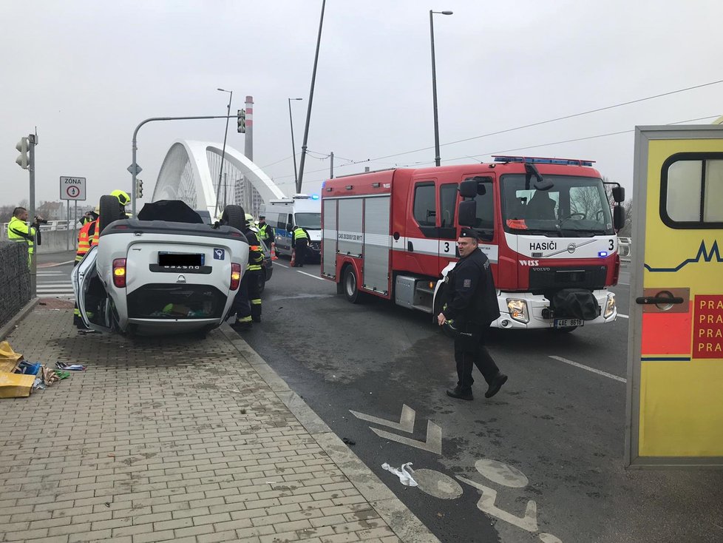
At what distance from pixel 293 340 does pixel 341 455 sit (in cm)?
515

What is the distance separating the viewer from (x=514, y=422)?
6.08m

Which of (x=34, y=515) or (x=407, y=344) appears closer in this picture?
(x=34, y=515)

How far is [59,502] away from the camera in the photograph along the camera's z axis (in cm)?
395

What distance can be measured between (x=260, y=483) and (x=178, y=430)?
1.32 m

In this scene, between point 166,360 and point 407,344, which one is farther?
point 407,344

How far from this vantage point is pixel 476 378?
25.4 feet

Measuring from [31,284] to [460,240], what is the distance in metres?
9.17

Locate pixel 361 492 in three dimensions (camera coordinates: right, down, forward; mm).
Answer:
(2, 1423, 4211)

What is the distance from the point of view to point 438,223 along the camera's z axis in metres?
10.3

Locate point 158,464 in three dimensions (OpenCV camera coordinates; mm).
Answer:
(-1432, 1364, 4609)

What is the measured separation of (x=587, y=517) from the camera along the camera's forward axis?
13.4 feet

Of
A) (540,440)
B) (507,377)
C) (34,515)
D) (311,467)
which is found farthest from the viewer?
(507,377)

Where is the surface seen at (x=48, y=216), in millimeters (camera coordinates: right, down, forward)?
(-32629, -5740, 68062)

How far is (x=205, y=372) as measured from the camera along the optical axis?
7.35 metres

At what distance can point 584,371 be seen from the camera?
801cm

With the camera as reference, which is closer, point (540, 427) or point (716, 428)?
point (716, 428)

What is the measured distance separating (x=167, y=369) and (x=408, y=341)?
385 cm

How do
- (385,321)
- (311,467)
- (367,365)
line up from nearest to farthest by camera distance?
1. (311,467)
2. (367,365)
3. (385,321)

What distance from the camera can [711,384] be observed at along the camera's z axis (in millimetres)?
3895

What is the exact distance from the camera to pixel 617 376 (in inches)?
305

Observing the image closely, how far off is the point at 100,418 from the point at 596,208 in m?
7.01

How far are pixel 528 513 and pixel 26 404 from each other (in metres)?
4.45
